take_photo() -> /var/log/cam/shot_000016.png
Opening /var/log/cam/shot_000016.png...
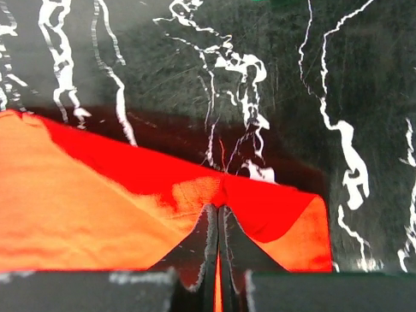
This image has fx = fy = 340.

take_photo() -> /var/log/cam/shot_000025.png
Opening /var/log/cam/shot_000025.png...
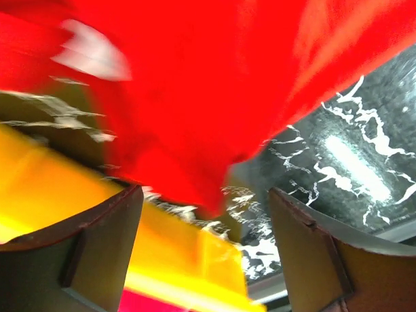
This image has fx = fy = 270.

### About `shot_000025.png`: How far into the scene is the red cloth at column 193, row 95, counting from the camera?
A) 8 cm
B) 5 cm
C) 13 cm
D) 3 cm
C) 13 cm

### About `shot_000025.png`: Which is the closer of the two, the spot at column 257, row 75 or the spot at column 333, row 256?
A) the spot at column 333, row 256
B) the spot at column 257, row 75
A) the spot at column 333, row 256

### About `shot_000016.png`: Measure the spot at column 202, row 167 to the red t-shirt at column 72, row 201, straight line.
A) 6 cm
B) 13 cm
B) 13 cm

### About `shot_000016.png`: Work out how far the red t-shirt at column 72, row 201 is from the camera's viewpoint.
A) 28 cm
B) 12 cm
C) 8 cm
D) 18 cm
A) 28 cm

